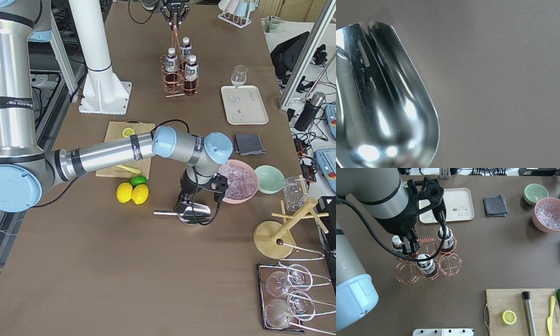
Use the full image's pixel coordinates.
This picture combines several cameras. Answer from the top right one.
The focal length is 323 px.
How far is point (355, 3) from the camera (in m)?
0.287
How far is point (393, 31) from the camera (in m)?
0.276
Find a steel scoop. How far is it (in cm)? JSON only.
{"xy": [380, 132], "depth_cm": 29.9}
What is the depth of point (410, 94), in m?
0.285
